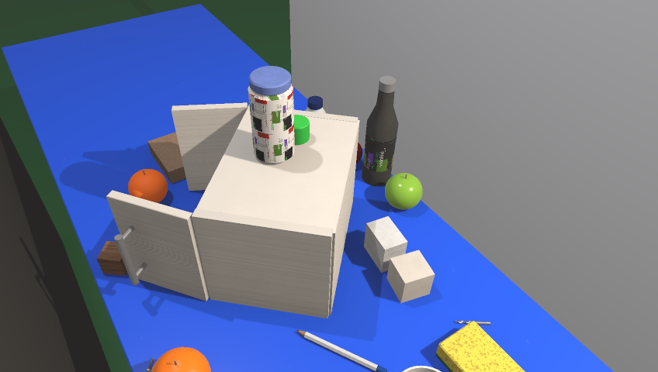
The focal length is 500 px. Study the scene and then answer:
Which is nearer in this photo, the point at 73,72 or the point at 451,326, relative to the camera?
the point at 451,326

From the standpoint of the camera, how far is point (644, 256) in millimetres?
1025

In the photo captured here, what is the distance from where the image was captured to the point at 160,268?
0.797 meters

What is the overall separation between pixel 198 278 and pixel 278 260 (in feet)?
0.478

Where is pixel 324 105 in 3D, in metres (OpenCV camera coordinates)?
(-0.016, -0.310, 1.928)

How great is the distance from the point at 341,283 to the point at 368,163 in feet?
0.869

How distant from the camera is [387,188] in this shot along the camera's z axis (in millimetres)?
961

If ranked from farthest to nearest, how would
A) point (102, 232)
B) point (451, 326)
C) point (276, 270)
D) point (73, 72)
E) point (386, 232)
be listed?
1. point (73, 72)
2. point (102, 232)
3. point (386, 232)
4. point (451, 326)
5. point (276, 270)

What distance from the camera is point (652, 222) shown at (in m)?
0.984

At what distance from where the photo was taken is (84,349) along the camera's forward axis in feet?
3.630

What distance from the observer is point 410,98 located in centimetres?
147.4

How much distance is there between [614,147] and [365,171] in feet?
1.615

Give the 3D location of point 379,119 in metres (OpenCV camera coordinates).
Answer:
(0.094, -0.123, 0.932)

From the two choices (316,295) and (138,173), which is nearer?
(316,295)

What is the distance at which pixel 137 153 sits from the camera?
3.579 ft

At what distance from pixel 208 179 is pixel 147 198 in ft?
0.393

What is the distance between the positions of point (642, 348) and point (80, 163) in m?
1.279

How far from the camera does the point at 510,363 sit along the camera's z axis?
0.719 meters

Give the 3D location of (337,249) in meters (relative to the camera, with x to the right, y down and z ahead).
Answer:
(0.014, 0.097, 0.767)

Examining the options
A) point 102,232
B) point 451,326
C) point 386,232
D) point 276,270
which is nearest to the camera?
point 276,270

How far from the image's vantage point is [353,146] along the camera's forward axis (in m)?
0.814

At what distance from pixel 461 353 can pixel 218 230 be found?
1.280ft

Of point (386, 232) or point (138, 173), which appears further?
point (138, 173)
